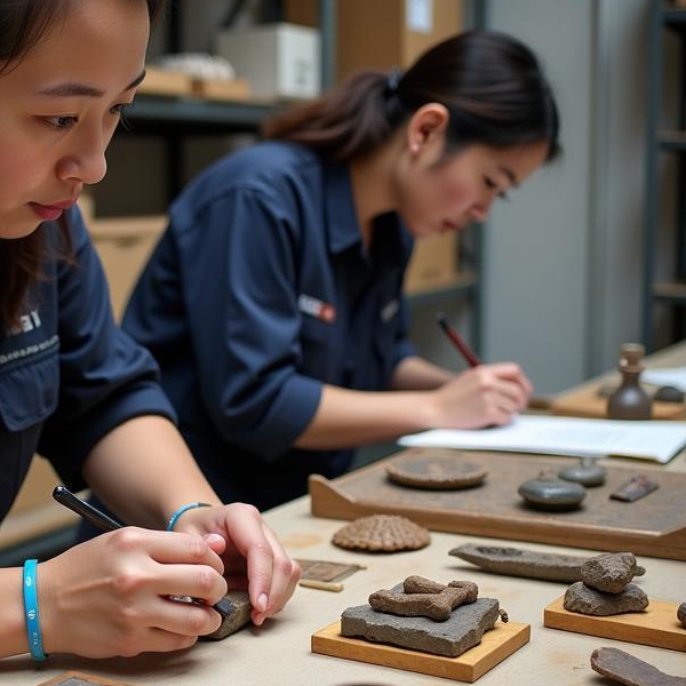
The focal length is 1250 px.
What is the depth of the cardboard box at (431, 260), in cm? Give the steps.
Endpoints: (432, 235), (431, 292)
Actual size ~ 21.1 cm
Size in pixels = sqrt((432 - 431)**2 + (292 - 235)**2) = 57 px
Depth = focal length * actual size / size in pixels = 1250 * 21.1 / 57 = 462.7 cm
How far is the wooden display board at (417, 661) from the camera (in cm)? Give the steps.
Endpoints: (310, 640), (530, 640)
Actual size ~ 19.1 cm
Size in pixels = 530 - 310 = 220 px
Depth = focal length * actual size / size in pixels = 1250 * 19.1 / 220 = 108.5 cm
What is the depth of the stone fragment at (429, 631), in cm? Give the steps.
Endpoints: (339, 626), (499, 618)
Actual size ~ 14.0 cm
Size in pixels = sqrt((499 - 339)**2 + (626 - 618)**2) = 160 px
Depth = focal length * actual size / size in pixels = 1250 * 14.0 / 160 = 109.4 cm
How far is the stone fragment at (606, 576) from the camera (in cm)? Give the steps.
Endpoints: (580, 572), (639, 572)
Actual size ~ 5.5 cm
Size in pixels = 639 - 580 = 59 px
Depth = focal length * actual size / size in pixels = 1250 * 5.5 / 59 = 116.5 cm
